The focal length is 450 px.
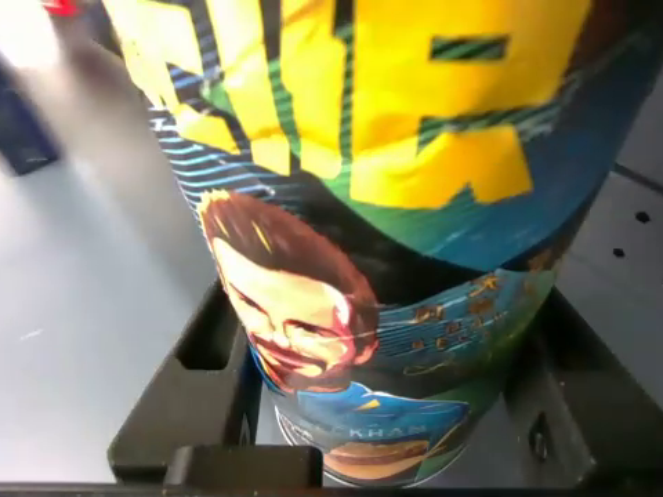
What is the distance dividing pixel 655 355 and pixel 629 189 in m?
0.071

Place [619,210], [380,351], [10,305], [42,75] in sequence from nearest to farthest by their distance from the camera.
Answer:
[380,351], [619,210], [10,305], [42,75]

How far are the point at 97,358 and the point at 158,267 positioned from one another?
0.055 meters

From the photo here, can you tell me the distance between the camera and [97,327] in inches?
8.91

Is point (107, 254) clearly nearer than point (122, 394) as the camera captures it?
No

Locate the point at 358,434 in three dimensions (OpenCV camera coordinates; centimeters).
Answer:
(0.5, 3.6, 8.9)

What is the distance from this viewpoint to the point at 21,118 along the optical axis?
27.3 cm

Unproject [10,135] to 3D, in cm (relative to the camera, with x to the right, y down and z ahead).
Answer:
(-19.2, -6.7, 27.6)

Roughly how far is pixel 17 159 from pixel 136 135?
0.073m

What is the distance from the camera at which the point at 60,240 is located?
0.875 ft

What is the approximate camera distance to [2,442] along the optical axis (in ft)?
0.631

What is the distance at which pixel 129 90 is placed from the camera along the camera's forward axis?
14.43 inches

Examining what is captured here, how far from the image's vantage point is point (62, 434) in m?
0.193

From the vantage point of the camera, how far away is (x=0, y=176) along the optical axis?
0.309 m

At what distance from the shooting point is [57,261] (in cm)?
25.6

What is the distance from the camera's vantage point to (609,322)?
19.5 centimetres

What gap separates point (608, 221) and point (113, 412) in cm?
22.8

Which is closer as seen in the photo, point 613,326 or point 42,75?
point 613,326

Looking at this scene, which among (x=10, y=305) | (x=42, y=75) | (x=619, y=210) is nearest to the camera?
(x=619, y=210)

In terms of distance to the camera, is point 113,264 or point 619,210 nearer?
point 619,210

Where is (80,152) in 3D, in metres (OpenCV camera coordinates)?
(-0.174, -0.066, 0.318)

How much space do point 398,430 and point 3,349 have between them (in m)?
0.218

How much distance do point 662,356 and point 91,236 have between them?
0.960ft
